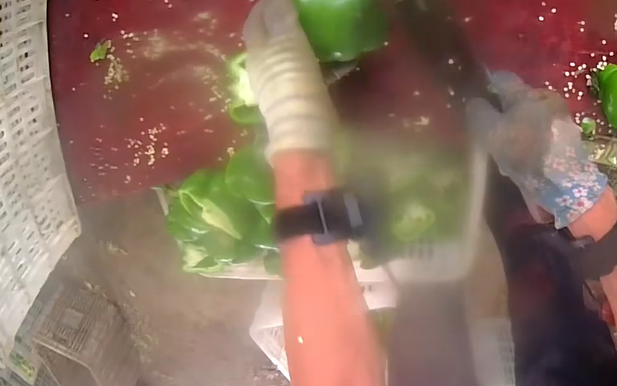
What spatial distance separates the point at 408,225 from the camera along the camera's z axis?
1.860 feet

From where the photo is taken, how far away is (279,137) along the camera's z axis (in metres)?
0.26

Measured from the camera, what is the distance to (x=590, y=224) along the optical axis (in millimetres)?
212

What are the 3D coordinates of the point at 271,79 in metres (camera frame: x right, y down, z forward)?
(-0.029, -0.077, 0.260)

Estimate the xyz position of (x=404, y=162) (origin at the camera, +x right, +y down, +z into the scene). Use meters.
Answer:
(0.115, -0.037, 0.459)

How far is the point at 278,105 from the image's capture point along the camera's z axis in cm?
26.0

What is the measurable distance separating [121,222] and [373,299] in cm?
76.7

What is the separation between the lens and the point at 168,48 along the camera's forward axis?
411mm

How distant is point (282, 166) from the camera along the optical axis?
0.26 meters

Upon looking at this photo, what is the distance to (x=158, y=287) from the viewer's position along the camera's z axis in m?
1.15

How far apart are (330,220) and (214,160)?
0.880 feet

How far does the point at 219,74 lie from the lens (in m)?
0.43

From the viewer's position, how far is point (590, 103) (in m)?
0.34

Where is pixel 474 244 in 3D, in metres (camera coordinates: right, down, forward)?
(0.236, 0.072, 0.517)

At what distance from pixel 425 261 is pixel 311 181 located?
403 millimetres
